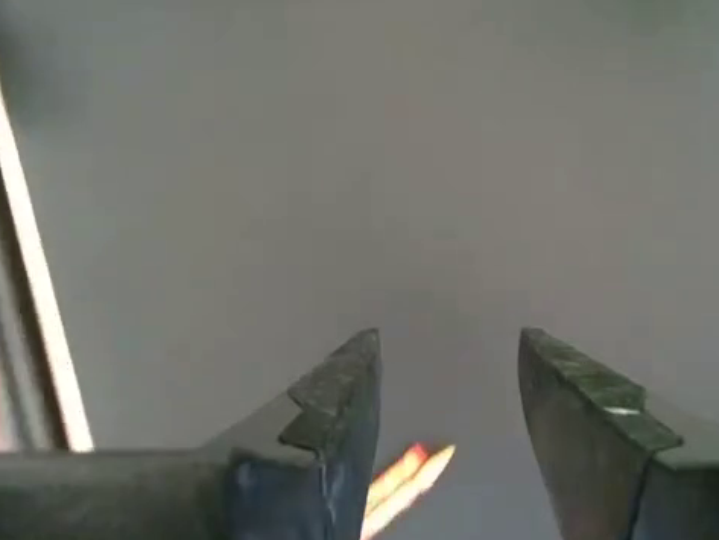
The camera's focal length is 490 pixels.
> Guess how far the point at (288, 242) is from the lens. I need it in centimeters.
Its depth is about 24.7 cm.
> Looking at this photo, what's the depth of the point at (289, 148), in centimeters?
About 24.7 cm from the camera.
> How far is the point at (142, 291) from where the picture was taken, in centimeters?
About 25.6 cm.
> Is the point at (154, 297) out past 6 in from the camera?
Yes
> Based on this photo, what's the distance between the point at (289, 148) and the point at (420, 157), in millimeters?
About 64 mm.
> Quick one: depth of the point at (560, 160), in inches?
It's 9.1 in away.
